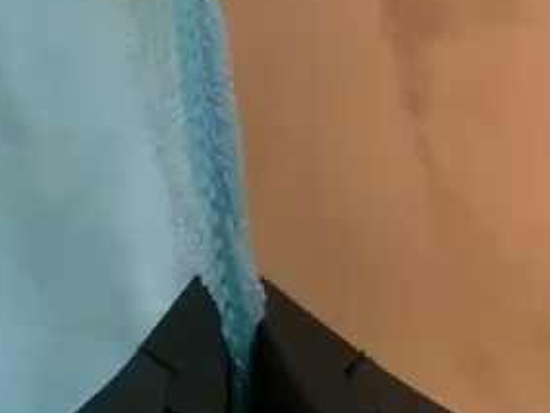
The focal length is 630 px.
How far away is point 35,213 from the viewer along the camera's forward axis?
0.191 metres

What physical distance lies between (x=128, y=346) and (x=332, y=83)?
0.096m

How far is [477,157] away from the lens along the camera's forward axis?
0.565 feet

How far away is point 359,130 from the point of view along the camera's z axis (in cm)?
17.8

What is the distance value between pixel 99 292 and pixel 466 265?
10.3 cm

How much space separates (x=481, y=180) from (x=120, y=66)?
4.19 inches

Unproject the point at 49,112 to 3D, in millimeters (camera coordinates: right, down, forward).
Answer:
(-72, -30, 190)

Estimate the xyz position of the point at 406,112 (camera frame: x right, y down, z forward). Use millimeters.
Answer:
(35, -25, 176)

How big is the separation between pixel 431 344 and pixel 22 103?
142 millimetres

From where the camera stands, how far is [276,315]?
8.7 cm

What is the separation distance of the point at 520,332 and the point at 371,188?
51 mm

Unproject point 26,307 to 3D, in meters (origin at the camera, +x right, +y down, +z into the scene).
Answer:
(-0.080, 0.033, 0.191)

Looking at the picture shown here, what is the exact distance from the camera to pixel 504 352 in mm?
168

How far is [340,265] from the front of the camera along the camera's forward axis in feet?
0.578

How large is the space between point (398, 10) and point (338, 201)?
55 millimetres

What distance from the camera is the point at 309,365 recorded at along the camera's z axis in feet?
0.239

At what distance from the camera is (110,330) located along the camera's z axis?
0.184 metres

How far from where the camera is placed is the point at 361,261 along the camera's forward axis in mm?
175
